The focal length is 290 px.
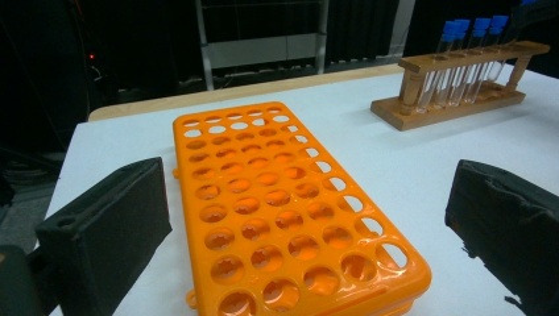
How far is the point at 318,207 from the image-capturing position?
197mm

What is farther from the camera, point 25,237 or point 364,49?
point 364,49

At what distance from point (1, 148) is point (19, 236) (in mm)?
346

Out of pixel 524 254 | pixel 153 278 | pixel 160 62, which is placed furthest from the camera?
pixel 160 62

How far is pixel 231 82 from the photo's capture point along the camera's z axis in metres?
2.15

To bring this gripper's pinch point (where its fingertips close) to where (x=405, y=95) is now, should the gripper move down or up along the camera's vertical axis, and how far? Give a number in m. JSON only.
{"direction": "up", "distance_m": 0.090}

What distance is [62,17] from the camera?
1.11m

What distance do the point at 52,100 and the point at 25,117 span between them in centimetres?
11.4

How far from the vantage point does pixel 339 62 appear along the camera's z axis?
254.9 centimetres

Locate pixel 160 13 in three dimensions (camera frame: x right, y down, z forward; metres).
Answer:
(-0.596, -0.724, 1.420)

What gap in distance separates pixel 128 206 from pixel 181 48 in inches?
88.30

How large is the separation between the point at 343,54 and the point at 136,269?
270.1 cm

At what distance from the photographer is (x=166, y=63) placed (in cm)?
158.4

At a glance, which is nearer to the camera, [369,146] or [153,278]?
[153,278]

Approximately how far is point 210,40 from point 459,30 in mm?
1826

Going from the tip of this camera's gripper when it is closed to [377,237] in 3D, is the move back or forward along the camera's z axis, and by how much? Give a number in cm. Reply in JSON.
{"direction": "forward", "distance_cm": 6.0}

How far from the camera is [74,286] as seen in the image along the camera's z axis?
5.7 cm

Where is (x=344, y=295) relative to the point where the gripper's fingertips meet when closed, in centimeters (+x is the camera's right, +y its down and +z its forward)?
(2.3, 6.2, 3.0)

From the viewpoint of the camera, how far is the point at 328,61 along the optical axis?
2.50 m

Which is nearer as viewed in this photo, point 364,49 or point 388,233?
point 388,233

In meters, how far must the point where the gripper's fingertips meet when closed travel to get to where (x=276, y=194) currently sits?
0.10

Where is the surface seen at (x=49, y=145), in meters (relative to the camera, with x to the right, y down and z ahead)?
(-0.981, -0.056, 1.209)

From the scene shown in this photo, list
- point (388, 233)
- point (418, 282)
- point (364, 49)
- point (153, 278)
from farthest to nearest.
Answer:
point (364, 49) > point (153, 278) > point (388, 233) > point (418, 282)

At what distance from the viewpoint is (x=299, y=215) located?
0.620 ft

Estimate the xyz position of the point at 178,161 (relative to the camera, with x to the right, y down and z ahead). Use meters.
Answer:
(-0.084, 0.002, 0.239)

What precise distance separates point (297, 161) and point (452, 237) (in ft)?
0.47

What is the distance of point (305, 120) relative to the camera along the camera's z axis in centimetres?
39.9
